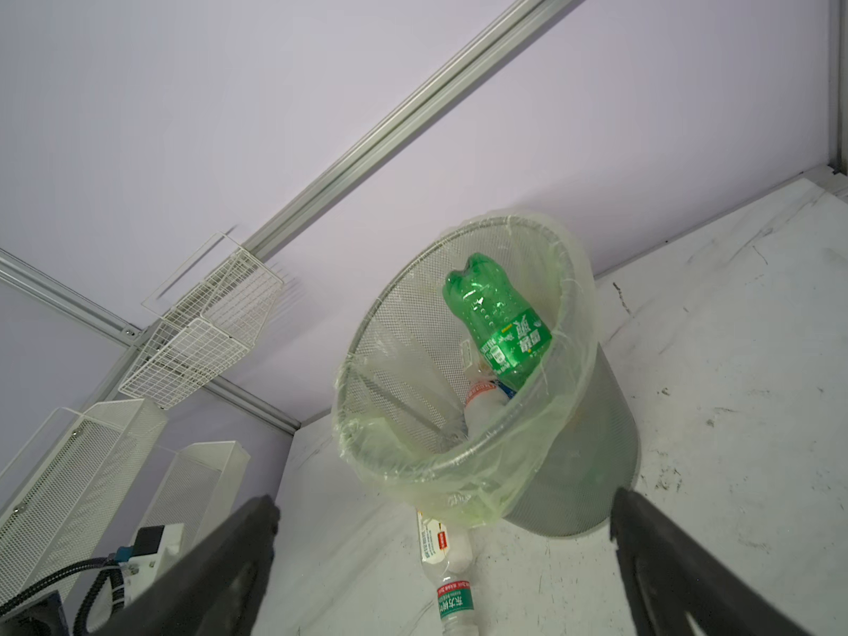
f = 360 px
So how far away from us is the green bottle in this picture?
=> 0.311 m
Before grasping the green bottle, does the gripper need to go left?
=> no
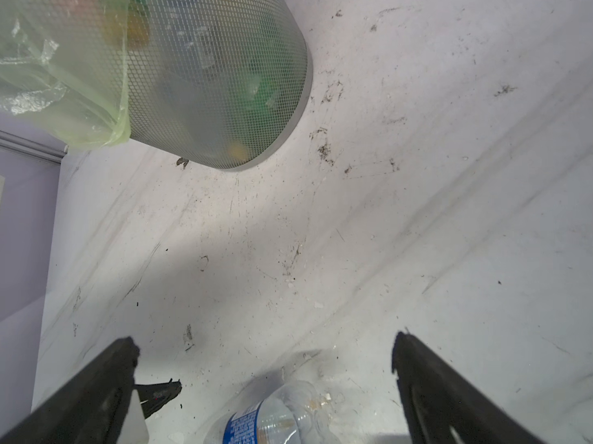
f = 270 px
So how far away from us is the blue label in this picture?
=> 0.234 m
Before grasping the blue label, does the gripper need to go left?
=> yes
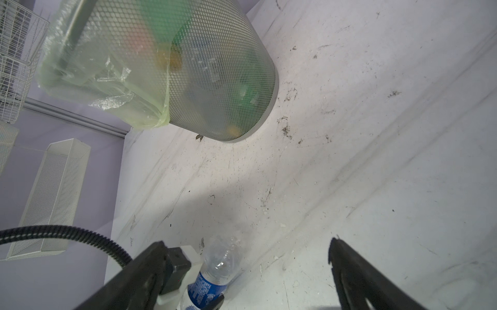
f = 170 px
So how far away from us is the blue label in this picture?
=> 0.250 m
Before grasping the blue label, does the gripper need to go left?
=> yes
